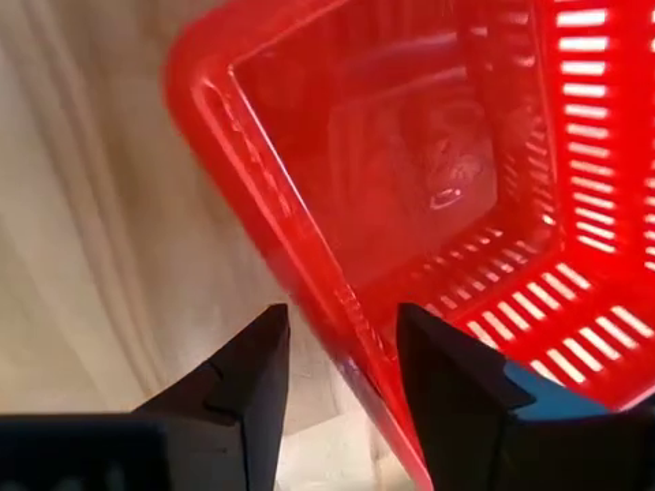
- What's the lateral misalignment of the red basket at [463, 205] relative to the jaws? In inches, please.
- The arm's lateral step to align the jaws with the red basket at [463, 205] is 1.7 in right.
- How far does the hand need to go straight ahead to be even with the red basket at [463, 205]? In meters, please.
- The forward offset of the red basket at [463, 205] from the gripper's fingertips along the tool axis is 0.054 m.
